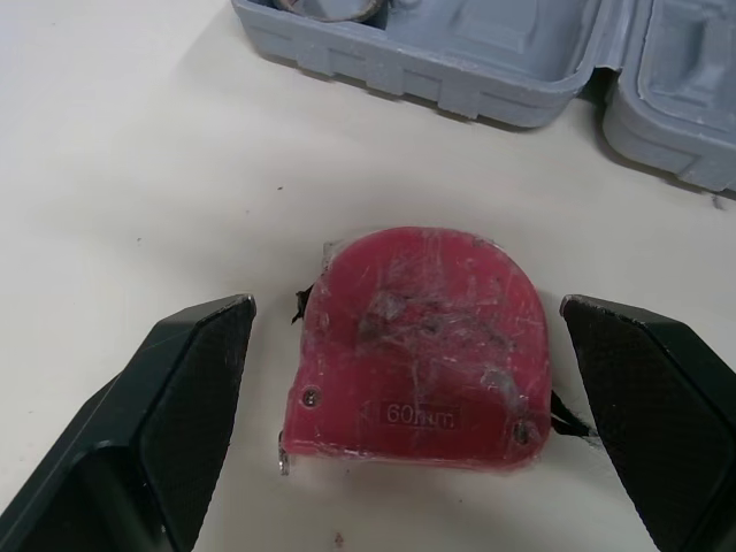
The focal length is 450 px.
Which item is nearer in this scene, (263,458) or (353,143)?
(263,458)

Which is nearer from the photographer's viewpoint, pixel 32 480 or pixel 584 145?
pixel 32 480

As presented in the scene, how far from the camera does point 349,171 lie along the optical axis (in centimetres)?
13.2

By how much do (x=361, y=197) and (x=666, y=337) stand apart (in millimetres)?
82

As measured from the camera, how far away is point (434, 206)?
0.126 metres

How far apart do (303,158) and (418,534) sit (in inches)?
4.00

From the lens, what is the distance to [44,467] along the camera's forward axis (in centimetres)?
5.4

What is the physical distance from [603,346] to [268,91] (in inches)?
4.78

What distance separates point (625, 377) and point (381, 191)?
7.8 cm

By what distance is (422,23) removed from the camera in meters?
0.149

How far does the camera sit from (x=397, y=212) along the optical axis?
0.125 m

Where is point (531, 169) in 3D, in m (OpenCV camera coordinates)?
(0.048, -0.031, 0.132)

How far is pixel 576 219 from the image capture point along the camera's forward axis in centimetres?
12.4

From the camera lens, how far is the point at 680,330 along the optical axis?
0.072m

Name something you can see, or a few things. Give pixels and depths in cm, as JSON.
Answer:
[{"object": "tape measure", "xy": [419, 358], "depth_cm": 9.3}]

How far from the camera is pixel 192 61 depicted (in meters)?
0.150

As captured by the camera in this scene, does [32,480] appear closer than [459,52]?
Yes

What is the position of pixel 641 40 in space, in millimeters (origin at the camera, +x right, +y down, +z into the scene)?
(80, -69, 132)
